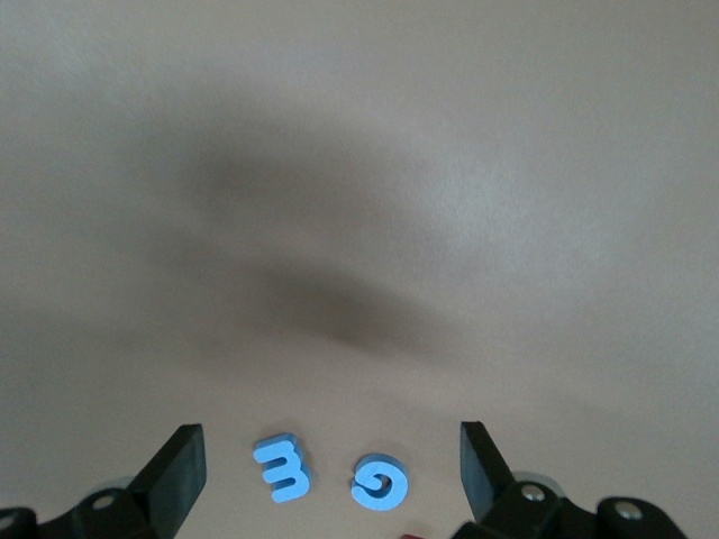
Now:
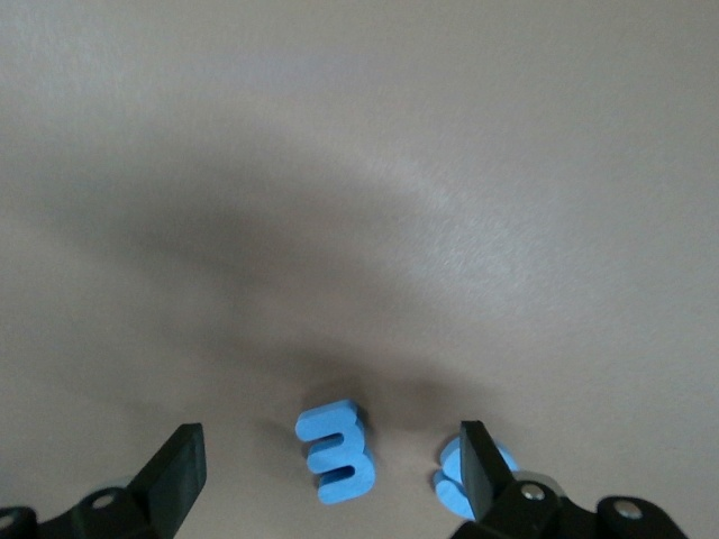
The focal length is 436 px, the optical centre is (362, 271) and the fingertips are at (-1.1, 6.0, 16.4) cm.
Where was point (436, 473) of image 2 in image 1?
[352, 480]
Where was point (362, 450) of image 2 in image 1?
[299, 468]
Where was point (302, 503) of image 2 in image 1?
[261, 503]
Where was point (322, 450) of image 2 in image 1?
[272, 468]
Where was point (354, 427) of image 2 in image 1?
[293, 453]
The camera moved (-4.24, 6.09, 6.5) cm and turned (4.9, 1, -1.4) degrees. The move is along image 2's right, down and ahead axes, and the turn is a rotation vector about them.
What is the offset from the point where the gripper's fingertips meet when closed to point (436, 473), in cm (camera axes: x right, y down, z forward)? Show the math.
In image 1: (352, 480)
Lens distortion: small
With the camera's turn undone = (352, 480) rotated by (-4.9, -1, 1.4) degrees = (338, 528)
Shift in x = 338 - 436 = -98 px
Pixels from centre = 338 - 362 = -24 px
Depth = (focal length * move right - pixels from centre * move ahead) / shift = (436 * (-4.24) - (-24) * 6.5) / (-98) = (-1848.64 - (-156)) / (-98) = -1692.64 / (-98) = 17.3 cm
Right of the camera = (x - centre x) * depth / focal length = (436 - 362) * 17.3 / 436 = 2.9 cm
Down from the camera = (y - centre y) * depth / focal length = (473 - 271) * 17.3 / 436 = 8.0 cm
From the fingertips = (right, down, depth) - fingertips = (2.9, 8.0, 17.3) - (-1.1, 6.0, 16.4) = (4.0, 2.0, 0.9) cm
Between the fingers? no
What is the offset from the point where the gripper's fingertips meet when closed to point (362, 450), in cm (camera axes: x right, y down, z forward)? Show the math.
In image 1: (299, 468)
Lens distortion: small
With the camera's turn undone = (299, 468) rotated by (-4.9, -1, 1.4) degrees = (283, 514)
Shift in x = 283 - 362 = -79 px
Pixels from centre = 283 - 362 = -79 px
Depth = (focal length * move right - pixels from centre * move ahead) / shift = (436 * (-4.24) - (-79) * 6.5) / (-79) = (-1848.64 - (-513.5)) / (-79) = -1335.14 / (-79) = 16.9 cm
Right of the camera = (x - centre x) * depth / focal length = (362 - 362) * 16.9 / 436 = 0.0 cm
Down from the camera = (y - centre y) * depth / focal length = (450 - 271) * 16.9 / 436 = 6.9 cm
From the fingertips = (right, down, depth) - fingertips = (0.0, 6.9, 16.9) - (-1.1, 6.0, 16.4) = (1.1, 0.9, 0.5) cm
Between the fingers? maybe
